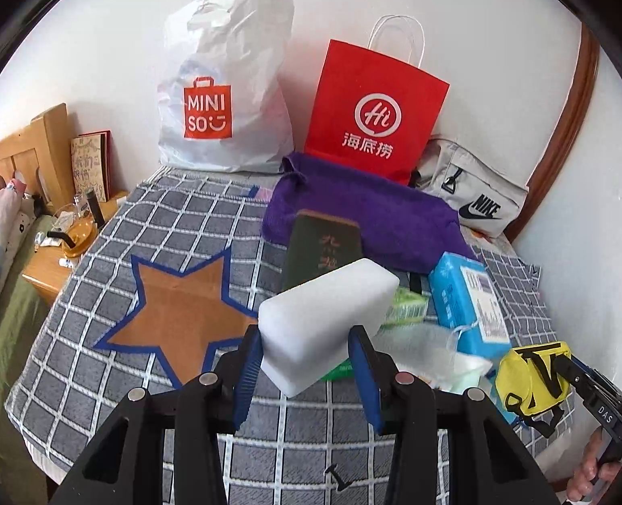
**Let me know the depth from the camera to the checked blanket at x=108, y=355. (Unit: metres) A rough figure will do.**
0.16

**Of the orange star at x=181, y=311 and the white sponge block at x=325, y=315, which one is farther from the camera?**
orange star

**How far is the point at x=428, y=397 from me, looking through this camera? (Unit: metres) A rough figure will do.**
0.06

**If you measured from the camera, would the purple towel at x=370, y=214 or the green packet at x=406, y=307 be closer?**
green packet

